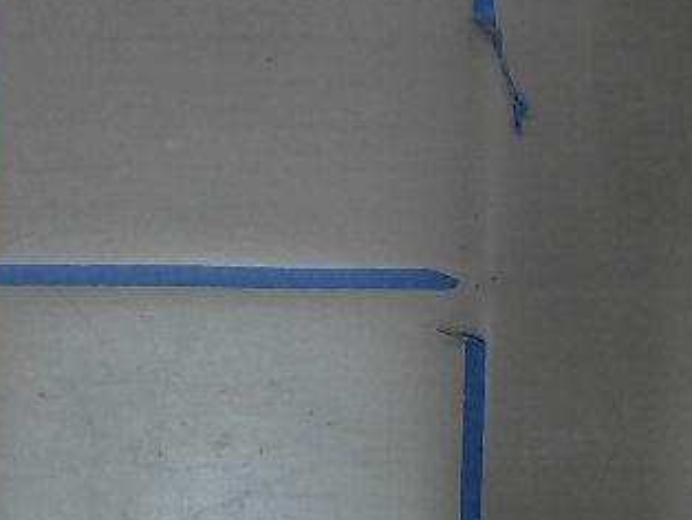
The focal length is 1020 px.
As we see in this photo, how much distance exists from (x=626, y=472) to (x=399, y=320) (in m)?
0.13

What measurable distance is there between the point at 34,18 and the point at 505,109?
0.23 metres

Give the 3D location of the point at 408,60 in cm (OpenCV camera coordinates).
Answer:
(2.9, -9.2, 48.7)

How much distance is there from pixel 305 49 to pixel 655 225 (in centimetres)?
18.4

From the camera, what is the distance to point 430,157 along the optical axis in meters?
0.49

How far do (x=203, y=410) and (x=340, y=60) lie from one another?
0.585 ft

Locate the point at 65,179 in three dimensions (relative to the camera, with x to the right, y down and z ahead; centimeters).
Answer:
(-13.4, -3.8, 49.6)

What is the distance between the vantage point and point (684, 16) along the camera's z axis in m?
0.48

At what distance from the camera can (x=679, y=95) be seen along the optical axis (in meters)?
0.48

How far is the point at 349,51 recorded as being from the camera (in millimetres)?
489

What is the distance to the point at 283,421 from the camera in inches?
19.25

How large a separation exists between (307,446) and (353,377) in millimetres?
40

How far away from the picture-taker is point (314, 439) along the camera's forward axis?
0.49 m

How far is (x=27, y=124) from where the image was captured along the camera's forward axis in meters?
0.50

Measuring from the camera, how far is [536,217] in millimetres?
483

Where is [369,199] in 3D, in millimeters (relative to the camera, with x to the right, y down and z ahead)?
(11, -28, 488)

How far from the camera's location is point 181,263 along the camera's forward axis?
493 mm

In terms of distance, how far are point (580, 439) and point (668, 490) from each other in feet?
0.16
